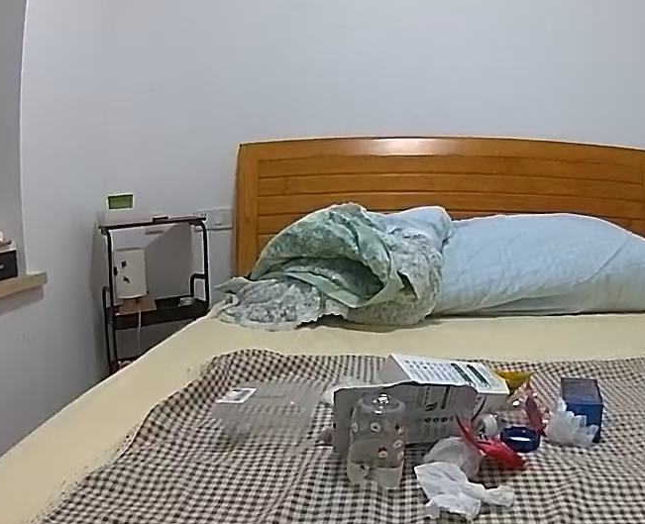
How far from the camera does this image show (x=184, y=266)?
243.1cm

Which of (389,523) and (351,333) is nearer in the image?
(389,523)

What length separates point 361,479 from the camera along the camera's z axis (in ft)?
2.049

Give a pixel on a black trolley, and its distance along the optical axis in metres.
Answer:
(150, 299), 2.289 metres

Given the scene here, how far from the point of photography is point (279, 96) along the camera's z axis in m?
2.454

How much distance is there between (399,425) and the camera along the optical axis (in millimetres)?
614

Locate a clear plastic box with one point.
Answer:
(260, 409)

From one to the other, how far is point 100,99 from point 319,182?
3.218 feet

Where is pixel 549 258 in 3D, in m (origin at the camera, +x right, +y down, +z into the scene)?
(0.659, -0.029, 1.714)

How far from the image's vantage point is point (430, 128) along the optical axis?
241.9cm

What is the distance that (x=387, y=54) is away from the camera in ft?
7.917

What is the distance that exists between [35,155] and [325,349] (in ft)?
4.182

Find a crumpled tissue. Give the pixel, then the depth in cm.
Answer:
(461,489), 56.6 cm

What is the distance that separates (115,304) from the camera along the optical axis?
218.1 centimetres

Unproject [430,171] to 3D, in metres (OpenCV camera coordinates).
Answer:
(0.411, -0.360, 2.357)

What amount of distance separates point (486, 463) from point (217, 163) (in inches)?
79.91

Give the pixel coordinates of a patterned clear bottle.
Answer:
(377,444)

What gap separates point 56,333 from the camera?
199.3cm

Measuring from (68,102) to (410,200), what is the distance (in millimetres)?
1358

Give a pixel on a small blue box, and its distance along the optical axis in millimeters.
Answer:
[582, 398], 783 millimeters

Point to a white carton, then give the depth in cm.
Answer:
[431, 390], 67.2 cm

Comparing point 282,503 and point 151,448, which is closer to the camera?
point 282,503
